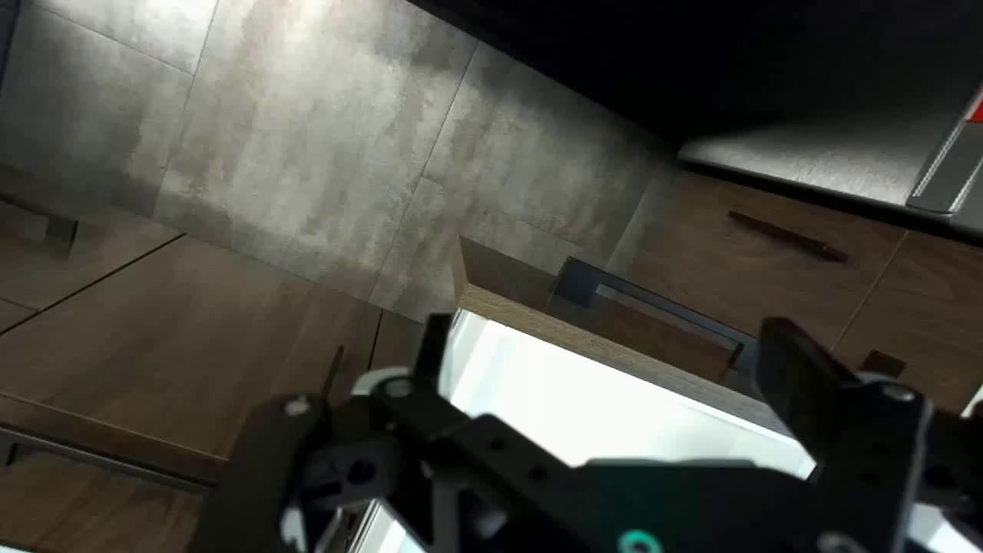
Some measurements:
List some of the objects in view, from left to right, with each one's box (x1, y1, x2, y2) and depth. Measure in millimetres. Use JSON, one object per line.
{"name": "brown wooden cabinet", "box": [0, 237, 381, 457], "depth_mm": 715}
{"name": "brown wooden cabinet", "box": [611, 172, 903, 347], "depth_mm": 1010}
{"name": "stainless steel appliance", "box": [680, 0, 983, 235], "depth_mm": 694}
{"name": "brown wooden cabinet", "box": [835, 232, 983, 412], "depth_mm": 542}

